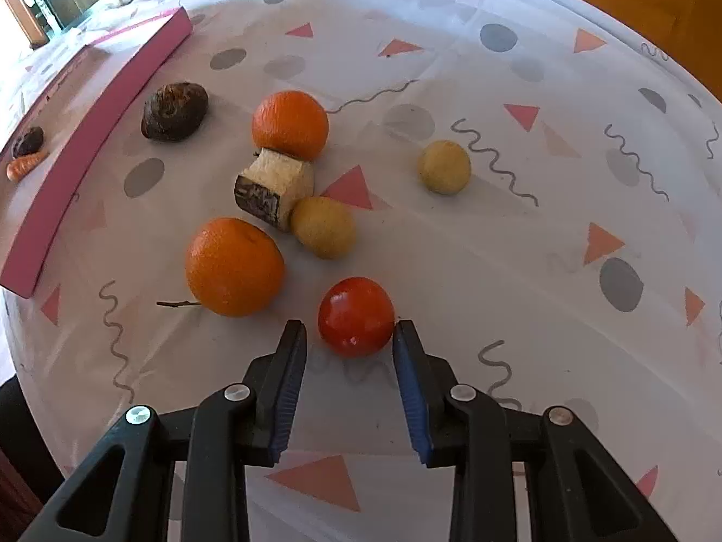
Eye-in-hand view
Measure the width of the glossy red tomato from the image.
=> roughly 2.9 centimetres
Tell me how far into the scene the cut stub sits, measured from the camera.
=> Approximately 13.1 centimetres.
